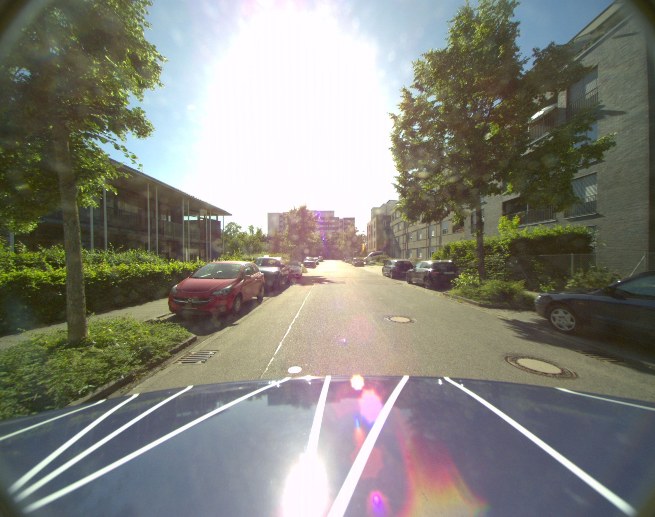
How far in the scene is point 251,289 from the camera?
24.9 feet

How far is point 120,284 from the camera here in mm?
7064

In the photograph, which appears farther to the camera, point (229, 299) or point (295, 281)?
point (295, 281)

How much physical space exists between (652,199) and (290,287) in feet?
58.6

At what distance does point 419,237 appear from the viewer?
38.8 meters

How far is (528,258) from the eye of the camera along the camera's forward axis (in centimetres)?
1057

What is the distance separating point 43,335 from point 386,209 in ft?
210

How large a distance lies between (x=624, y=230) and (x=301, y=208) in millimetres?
22600

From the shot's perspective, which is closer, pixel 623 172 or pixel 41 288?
pixel 41 288

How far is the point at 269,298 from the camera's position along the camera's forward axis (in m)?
9.89

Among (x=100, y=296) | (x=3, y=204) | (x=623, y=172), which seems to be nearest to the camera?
(x=3, y=204)

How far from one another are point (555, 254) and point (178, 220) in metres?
29.0

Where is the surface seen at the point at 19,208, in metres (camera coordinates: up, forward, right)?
(0.77, 3.35, -4.51)

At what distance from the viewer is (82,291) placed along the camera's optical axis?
5.96 metres

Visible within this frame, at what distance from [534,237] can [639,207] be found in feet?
16.6

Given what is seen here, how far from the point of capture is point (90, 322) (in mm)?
5809

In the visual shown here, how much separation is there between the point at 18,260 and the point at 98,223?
24.4ft

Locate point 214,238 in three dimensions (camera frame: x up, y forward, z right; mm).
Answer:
(2572, 26820, -13304)

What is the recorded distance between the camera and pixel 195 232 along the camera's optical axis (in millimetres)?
22853

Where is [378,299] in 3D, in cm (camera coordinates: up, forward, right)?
(-154, 922, 198)

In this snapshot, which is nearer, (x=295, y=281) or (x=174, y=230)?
(x=295, y=281)

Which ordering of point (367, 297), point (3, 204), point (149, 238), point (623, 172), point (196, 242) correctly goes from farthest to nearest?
1. point (196, 242)
2. point (149, 238)
3. point (623, 172)
4. point (367, 297)
5. point (3, 204)

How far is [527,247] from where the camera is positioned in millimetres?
10616
